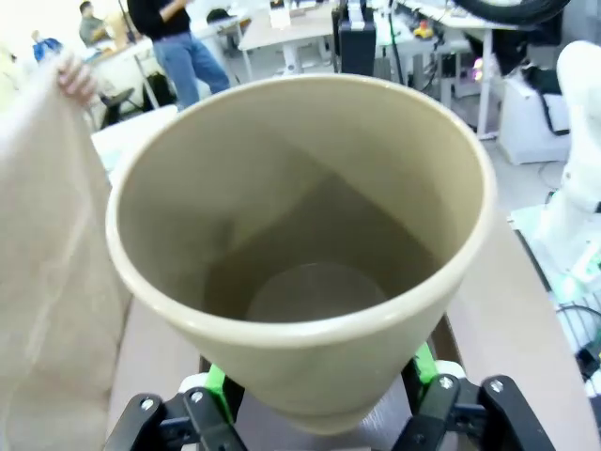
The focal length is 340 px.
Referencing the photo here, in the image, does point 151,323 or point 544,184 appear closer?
point 151,323

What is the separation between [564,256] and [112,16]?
4.309 metres

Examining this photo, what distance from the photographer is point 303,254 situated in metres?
0.159

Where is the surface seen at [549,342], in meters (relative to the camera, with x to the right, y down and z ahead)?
(0.302, 0.136, 0.319)

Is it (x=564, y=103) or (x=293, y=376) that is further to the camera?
(x=564, y=103)

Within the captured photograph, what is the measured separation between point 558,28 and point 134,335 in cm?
247.7

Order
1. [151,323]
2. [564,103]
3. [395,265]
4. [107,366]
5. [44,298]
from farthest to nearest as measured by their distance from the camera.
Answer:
[564,103], [151,323], [107,366], [44,298], [395,265]

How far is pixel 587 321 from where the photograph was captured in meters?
0.442

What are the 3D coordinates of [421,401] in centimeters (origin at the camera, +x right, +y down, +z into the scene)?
(3.7, 5.2, 9.1)

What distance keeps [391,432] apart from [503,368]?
0.147m

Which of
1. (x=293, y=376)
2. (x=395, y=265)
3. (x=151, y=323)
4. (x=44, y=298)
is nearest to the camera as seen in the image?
(x=293, y=376)

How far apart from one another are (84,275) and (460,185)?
1.476ft

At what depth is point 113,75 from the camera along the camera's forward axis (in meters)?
3.224

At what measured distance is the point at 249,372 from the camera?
6.8cm

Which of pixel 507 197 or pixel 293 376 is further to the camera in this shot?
pixel 507 197

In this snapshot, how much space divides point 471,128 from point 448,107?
1.230 feet

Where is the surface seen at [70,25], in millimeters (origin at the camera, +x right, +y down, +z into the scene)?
(-2839, -2531, 2998)

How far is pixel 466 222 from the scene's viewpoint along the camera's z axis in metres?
0.081

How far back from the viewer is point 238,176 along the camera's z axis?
0.404ft

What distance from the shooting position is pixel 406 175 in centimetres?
11.3

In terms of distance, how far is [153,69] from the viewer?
10.396 feet

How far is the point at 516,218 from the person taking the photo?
62.6 centimetres

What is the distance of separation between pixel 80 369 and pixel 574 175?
77.3 centimetres
